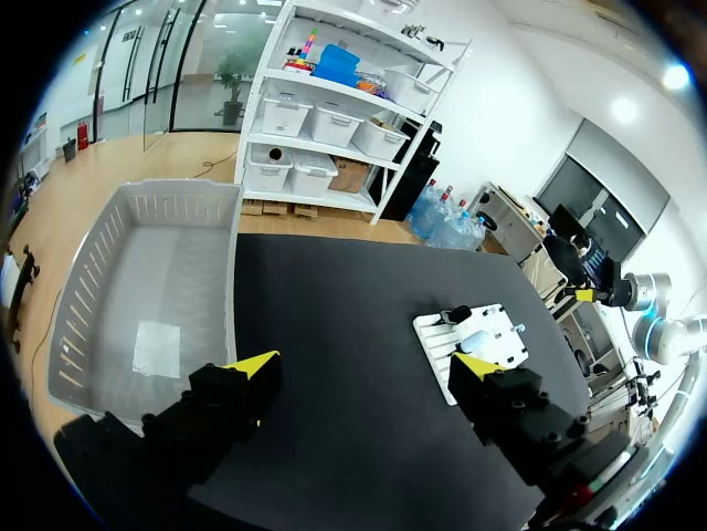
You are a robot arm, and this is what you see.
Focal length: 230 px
From the viewpoint of this photo, pixel [402, 112] is 1.24 m away.
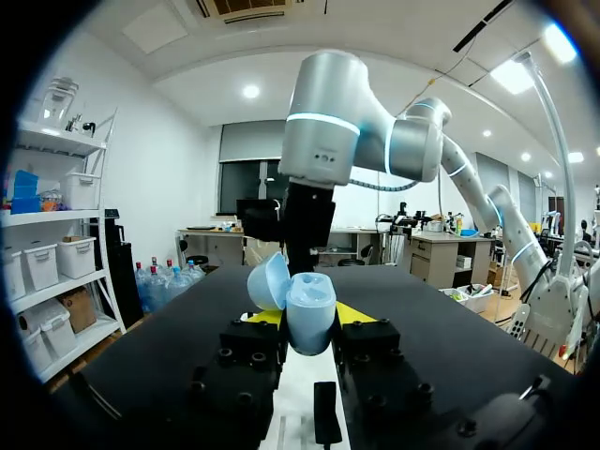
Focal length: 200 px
From the viewpoint of this photo, pixel [454, 122] is 2.13 m away.
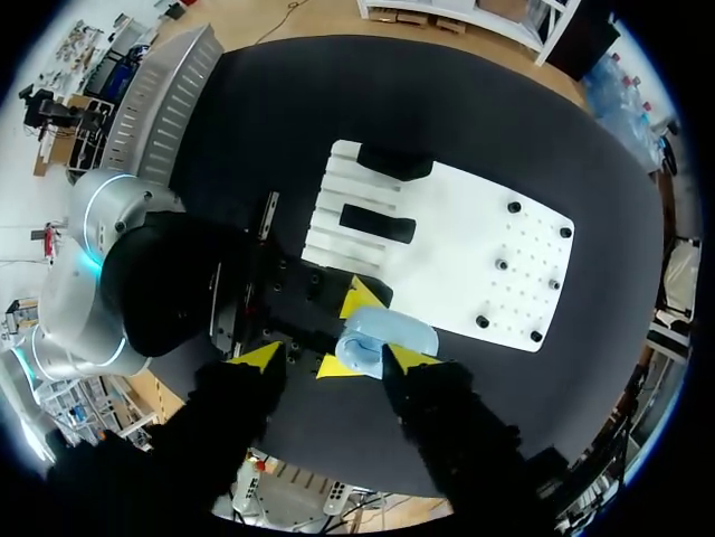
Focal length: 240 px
From the viewpoint of this photo, pixel [503, 329] is 0.20 m away.
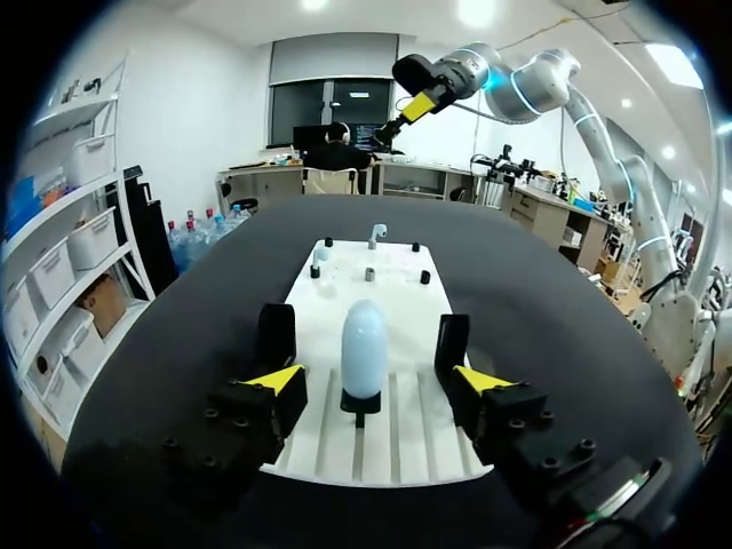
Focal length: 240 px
From the viewpoint of this photo, the earbud case @ [363, 348] is 0.11 m away.
